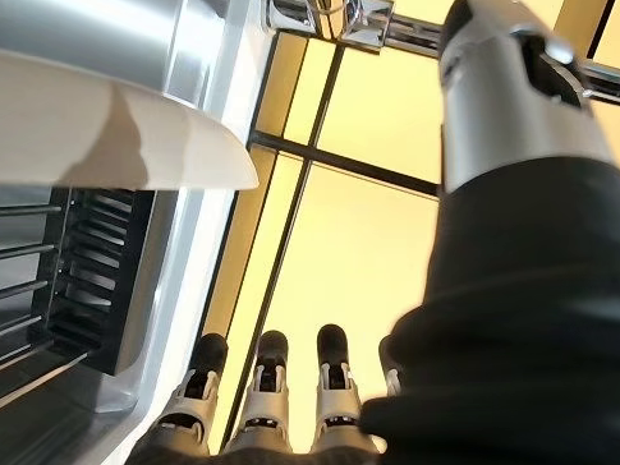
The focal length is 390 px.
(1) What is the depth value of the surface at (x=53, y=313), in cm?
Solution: about 30.3 cm
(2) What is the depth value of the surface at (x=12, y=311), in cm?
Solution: about 28.6 cm
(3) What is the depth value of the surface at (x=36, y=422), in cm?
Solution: about 28.2 cm
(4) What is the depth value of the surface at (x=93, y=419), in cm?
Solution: about 32.0 cm
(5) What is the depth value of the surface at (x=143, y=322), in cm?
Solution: about 34.0 cm
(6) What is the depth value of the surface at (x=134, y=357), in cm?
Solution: about 34.3 cm
